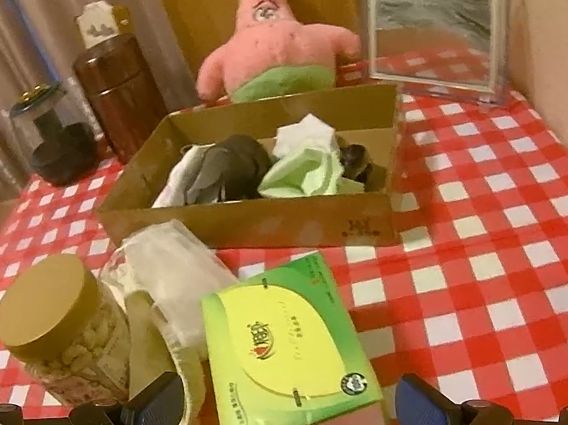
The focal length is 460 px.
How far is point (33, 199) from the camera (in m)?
0.709
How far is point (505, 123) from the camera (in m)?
0.506
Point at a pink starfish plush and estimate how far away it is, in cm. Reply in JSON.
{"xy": [273, 39], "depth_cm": 55.9}
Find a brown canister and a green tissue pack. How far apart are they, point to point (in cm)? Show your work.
Brown canister: at (120, 94), depth ≈ 60.1 cm
Green tissue pack: at (291, 363), depth ≈ 26.8 cm
Difference across the image ≈ 40.1 cm
Depth difference = 60.1 − 26.8 = 33.3 cm
Straight-line distance = √(difference across the image² + depth difference²) = √(40.1² + 33.3²) = 52.1 cm
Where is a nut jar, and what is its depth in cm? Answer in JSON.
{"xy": [65, 326], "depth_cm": 29.0}
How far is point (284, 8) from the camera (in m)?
0.599
